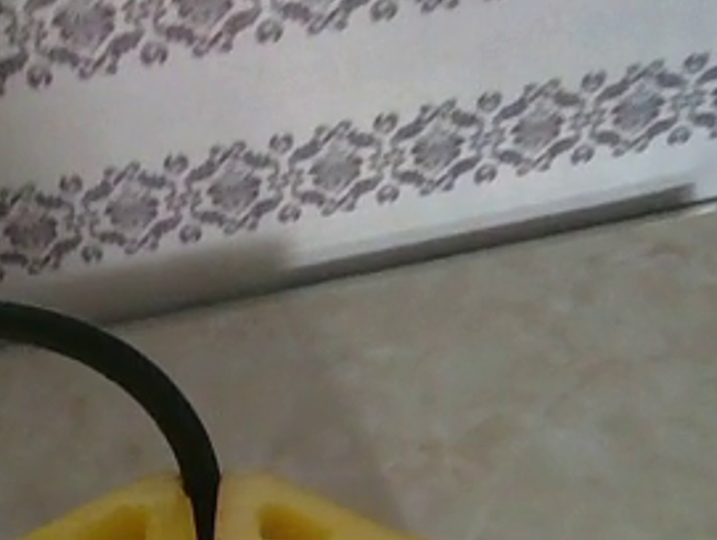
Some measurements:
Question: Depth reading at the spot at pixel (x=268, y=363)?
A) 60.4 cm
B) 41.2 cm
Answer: A

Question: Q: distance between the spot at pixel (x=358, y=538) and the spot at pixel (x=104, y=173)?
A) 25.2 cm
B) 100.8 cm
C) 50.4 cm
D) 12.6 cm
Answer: C

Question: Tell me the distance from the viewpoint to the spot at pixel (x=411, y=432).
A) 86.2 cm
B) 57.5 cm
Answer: B

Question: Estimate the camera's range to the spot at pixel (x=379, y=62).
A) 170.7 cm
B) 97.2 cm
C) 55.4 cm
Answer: C

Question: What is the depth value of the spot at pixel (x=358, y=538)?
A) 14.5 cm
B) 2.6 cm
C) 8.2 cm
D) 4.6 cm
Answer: C

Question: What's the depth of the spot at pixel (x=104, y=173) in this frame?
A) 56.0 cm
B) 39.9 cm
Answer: A

